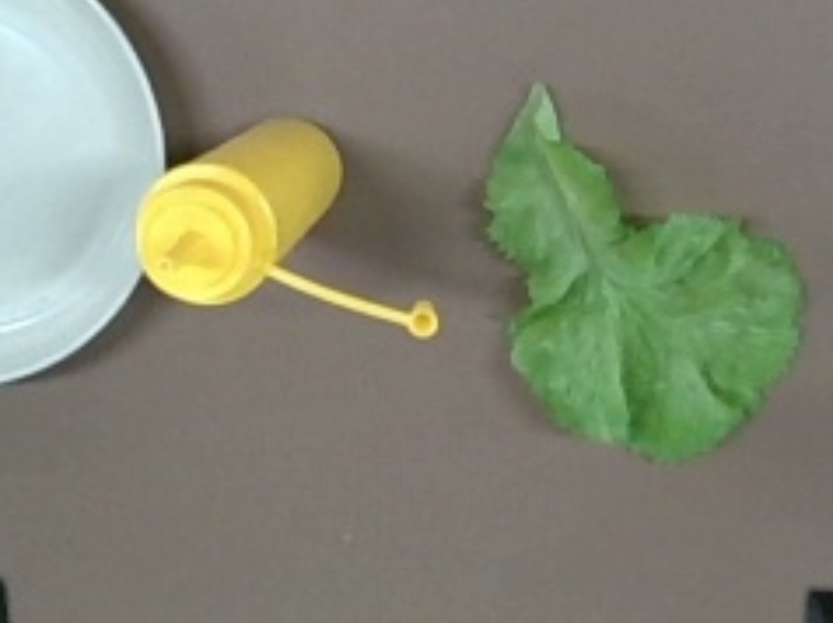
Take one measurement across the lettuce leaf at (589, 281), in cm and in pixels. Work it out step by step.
Real size ~ 14.2 cm
Edge pixels: (491, 217), (766, 398)
Size in the image = sqrt((766 - 491)**2 + (398 - 217)**2) = 329 px
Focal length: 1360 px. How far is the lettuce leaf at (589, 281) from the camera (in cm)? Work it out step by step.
Depth = focal length * real size / size in the image = 1360 * 14.2 / 329 = 58.7 cm
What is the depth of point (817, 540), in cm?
59.9
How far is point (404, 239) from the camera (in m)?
0.587
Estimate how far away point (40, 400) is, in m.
0.604
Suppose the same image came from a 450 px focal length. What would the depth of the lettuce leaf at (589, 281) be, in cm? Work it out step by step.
Depth = focal length * real size / size in the image = 450 * 14.2 / 329 = 19.4 cm
